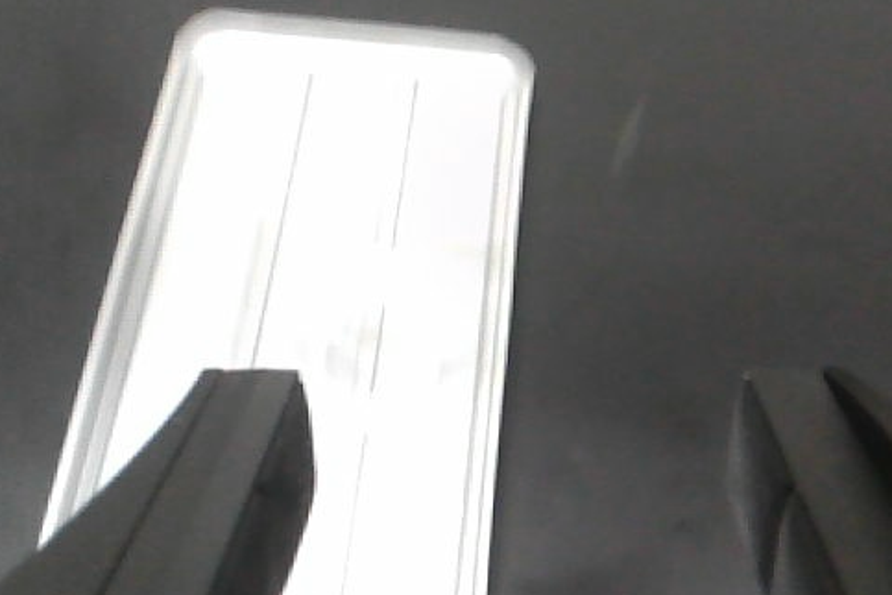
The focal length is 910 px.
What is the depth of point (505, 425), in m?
0.325
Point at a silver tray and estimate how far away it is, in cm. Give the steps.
Location: (324, 211)
Opposite edges: (96, 323), (505, 359)
Size in the image = √((505 − 96)² + (359 − 323)²) = 411 px
Actual size ≈ 14.9 cm
Depth = focal length × actual size / size in the image = 910 × 14.9 / 411 = 33.0 cm
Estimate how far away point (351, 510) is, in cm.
30.9
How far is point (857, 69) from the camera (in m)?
0.393
